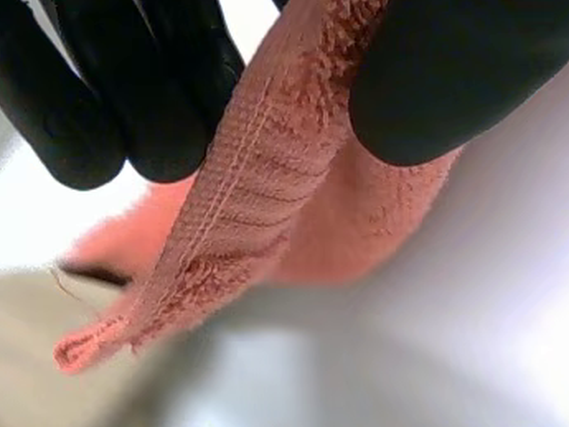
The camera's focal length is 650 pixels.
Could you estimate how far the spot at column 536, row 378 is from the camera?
About 9 in

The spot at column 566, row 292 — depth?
About 10 in

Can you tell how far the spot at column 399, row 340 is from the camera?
About 11 in

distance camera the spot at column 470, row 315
About 10 in

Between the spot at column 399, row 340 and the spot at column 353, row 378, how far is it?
About 1 in

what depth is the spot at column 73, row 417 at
About 11 in

